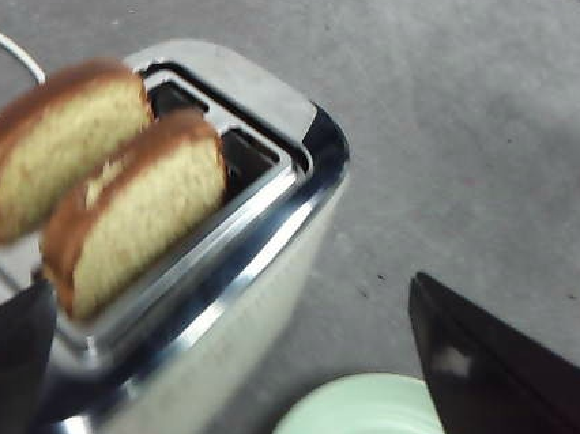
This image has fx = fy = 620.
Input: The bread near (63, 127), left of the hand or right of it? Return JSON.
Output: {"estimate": "left"}
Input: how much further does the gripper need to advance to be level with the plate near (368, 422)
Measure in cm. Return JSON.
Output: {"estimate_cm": 22.2}
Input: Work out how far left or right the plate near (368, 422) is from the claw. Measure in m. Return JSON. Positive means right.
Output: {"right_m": 0.089}
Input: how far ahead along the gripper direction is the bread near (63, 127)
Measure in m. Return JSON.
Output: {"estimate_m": 0.170}
